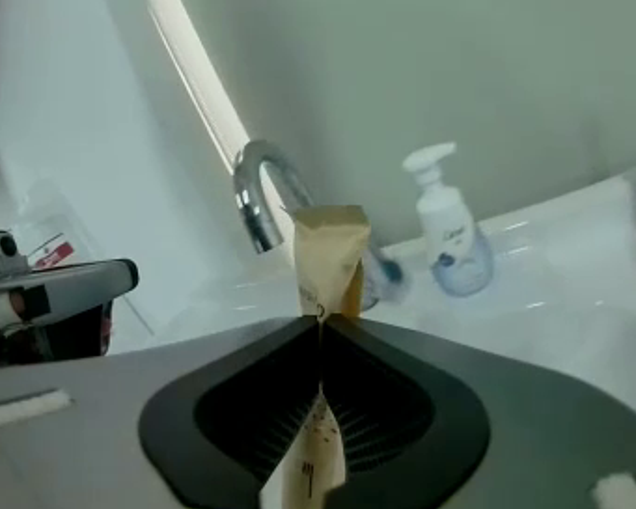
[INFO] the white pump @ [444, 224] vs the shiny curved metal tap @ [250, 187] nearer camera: the shiny curved metal tap
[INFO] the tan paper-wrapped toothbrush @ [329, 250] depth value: 0.115 metres
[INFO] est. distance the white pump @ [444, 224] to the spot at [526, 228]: 0.129 metres
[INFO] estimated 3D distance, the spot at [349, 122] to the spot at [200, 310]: 0.527 metres
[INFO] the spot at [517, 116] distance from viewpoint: 0.340 metres
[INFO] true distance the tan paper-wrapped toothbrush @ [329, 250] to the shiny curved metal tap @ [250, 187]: 0.120 metres
